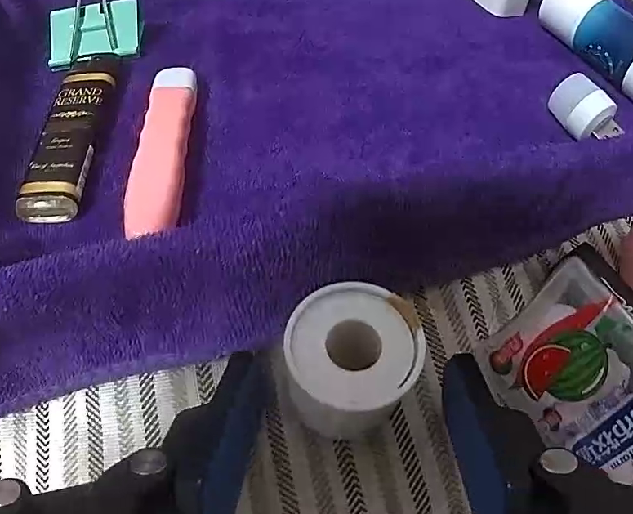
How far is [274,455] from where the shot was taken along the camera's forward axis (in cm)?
11.7

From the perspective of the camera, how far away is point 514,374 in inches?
4.58

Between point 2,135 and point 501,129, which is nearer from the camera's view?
point 2,135

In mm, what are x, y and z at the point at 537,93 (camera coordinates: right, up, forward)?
(97, 72, 198)

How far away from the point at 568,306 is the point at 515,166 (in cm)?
4.0

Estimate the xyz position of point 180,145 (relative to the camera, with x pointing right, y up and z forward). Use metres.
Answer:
(-0.043, 0.034, 0.151)

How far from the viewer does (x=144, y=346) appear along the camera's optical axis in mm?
118

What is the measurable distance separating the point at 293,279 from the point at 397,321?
0.026 meters

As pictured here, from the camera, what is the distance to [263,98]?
0.180 m

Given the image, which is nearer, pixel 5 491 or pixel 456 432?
pixel 5 491

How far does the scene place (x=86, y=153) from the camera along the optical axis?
0.151 m

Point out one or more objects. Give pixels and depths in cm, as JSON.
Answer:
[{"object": "small white cap", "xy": [579, 105], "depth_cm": 16.9}, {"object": "dark bottle", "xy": [67, 141], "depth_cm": 15.1}, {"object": "tape roll", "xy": [354, 358], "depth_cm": 10.9}, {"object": "green clip", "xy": [95, 27], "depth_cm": 18.3}, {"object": "blue-and-white tube", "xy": [610, 41], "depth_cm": 19.3}, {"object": "pink stick", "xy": [161, 154], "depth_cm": 14.7}]

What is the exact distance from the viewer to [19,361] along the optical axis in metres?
0.109

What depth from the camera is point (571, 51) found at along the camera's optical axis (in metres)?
0.223

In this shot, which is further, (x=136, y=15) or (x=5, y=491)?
(x=136, y=15)

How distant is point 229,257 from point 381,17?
0.554 feet

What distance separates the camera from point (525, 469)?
7.5 cm

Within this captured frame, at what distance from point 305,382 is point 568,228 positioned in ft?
0.346
